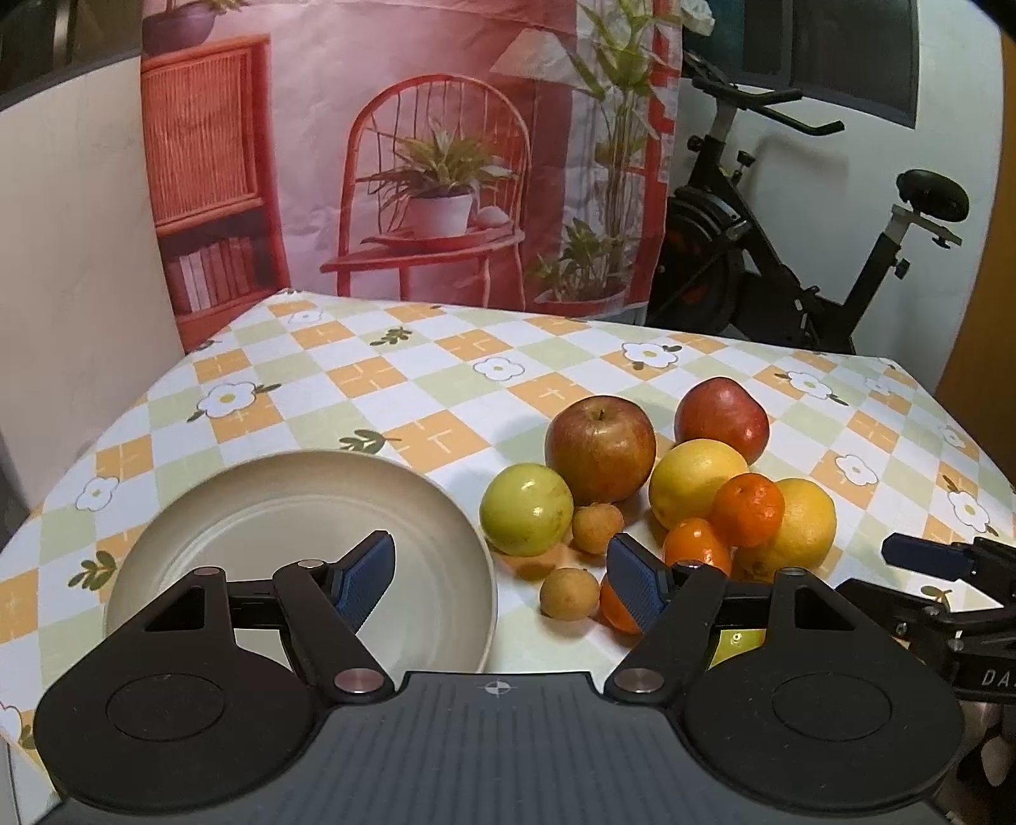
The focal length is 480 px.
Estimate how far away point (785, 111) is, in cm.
104.5
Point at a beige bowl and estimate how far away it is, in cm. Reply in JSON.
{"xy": [266, 514], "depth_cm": 25.1}
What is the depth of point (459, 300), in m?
0.994
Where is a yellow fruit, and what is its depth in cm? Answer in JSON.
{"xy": [686, 480], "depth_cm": 23.7}
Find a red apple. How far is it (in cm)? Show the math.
Location: (601, 442)
Edge pixels: (571, 405), (635, 492)
Span in pixels = sqrt((635 - 571)**2 + (492 - 405)**2) = 108 px
Actual span ~ 6.1 cm
Distance = focal length * actual span / span in pixels = 480 * 6.1 / 108 = 27.1 cm
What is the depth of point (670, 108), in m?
1.021
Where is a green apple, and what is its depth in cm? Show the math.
Location: (527, 505)
Edge pixels: (494, 478), (557, 541)
Span in pixels = sqrt((557 - 494)**2 + (541 - 478)**2) = 89 px
Actual span ~ 4.4 cm
Distance = focal length * actual span / span in pixels = 480 * 4.4 / 89 = 23.7 cm
